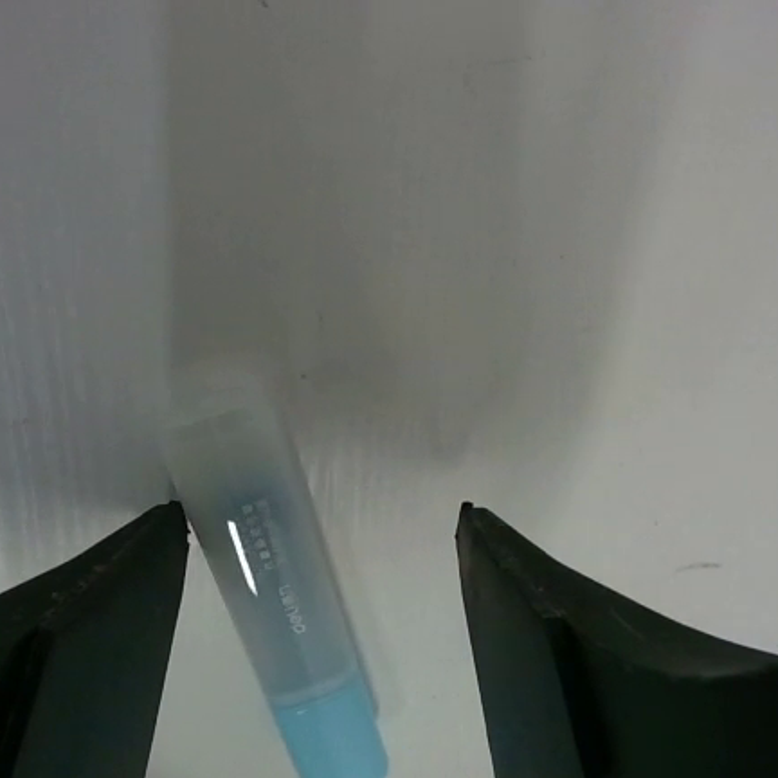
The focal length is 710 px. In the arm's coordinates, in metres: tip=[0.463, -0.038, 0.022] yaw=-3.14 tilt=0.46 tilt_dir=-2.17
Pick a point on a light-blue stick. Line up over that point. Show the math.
Light-blue stick: at (271, 595)
Spot straight below the gripper: (308, 497)
Gap right in the picture ≈ -0.011 m
Gap up in the picture ≈ -0.016 m
Picture right, in the arm's axes = (cos(yaw), sin(yaw)) = (cos(-3.14), sin(-3.14)) = (-1.000, -0.002)
Picture up, in the arm's axes = (-sin(yaw), cos(yaw)) = (0.002, -1.000)
Move = gap right · picture right + gap up · picture up = -0.011 · (-1.000, -0.002) + (-0.016) · (0.002, -1.000) = (0.011, 0.016) m
Target = tip + move = (0.463, -0.038) + (0.011, 0.016) = (0.474, -0.022) m
Distance to move = √(0.011² + 0.016²) = 0.019 m
Lined up before the move (within 0.02 m)? 0.019 < 0.02, so yes
